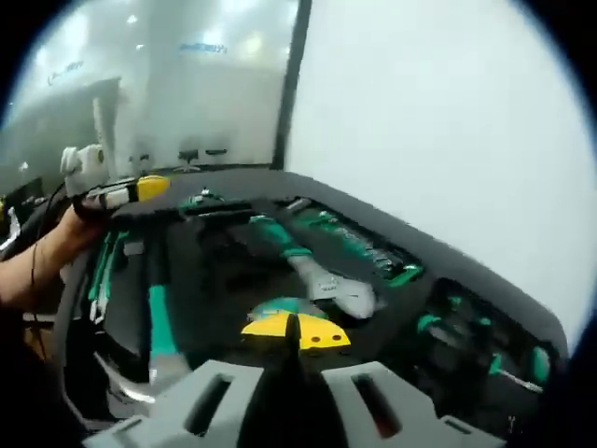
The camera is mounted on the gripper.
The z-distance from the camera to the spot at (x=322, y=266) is 0.193m.
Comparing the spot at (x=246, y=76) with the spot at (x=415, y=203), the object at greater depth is the spot at (x=246, y=76).
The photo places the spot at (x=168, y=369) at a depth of 0.073m.
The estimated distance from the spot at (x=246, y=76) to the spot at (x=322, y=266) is 0.813m.
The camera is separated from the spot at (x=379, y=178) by 0.512m.
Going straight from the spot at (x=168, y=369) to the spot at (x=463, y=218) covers 0.532m.
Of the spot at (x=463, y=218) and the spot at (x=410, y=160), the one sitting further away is the spot at (x=410, y=160).
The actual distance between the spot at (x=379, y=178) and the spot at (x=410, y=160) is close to 0.113m.
